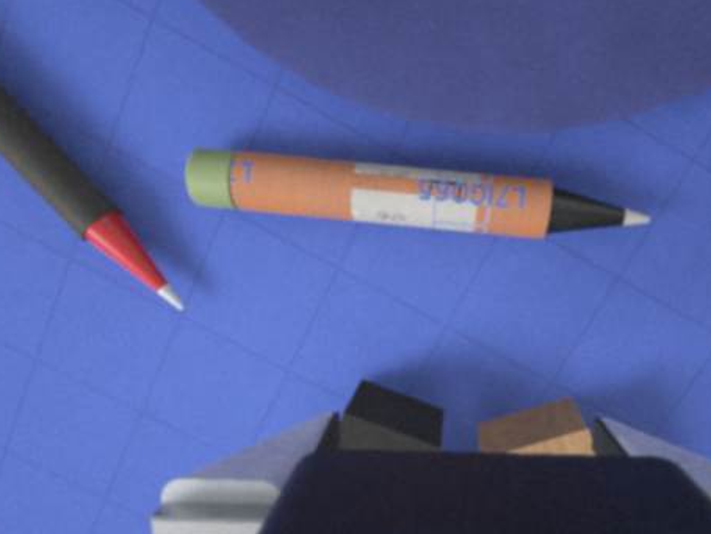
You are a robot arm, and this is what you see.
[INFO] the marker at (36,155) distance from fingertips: 16.3 centimetres
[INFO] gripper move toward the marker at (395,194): Left 2.1 centimetres, up 6.3 centimetres and forward 3.6 centimetres
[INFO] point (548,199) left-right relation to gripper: Right
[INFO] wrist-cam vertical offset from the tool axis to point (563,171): Up 7.1 centimetres
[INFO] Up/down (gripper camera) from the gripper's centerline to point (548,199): Up
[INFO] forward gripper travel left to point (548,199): 3.5 centimetres
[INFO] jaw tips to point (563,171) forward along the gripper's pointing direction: 5.2 centimetres
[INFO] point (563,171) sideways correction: Right 3.4 centimetres
